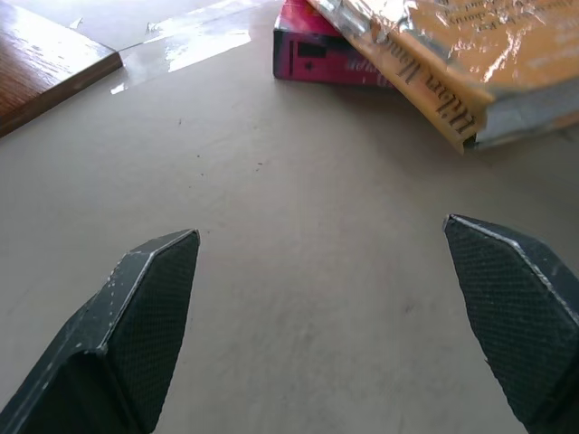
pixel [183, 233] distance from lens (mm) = 93
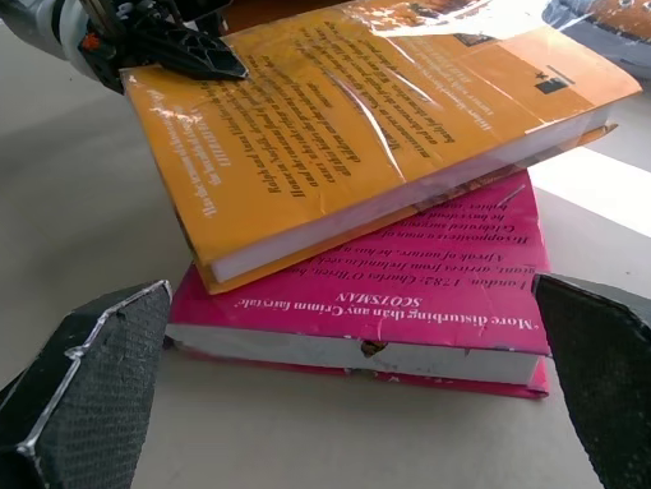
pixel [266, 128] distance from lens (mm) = 234
